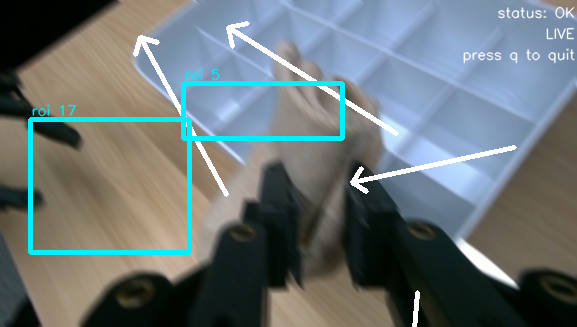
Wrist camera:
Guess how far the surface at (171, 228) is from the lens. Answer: Around 0.276 m.
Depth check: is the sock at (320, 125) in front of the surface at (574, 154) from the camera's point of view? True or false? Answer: True.
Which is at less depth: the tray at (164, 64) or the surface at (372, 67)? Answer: The surface at (372, 67).
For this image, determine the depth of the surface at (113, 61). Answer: Around 0.405 m.
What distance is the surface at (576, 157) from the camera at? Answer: Around 0.240 m.
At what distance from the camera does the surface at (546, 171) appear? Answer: Around 0.239 m.
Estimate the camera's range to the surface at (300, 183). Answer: Around 0.088 m.
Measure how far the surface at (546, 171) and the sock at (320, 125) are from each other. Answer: Around 0.258 m.
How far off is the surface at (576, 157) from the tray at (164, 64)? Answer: Around 0.381 m.
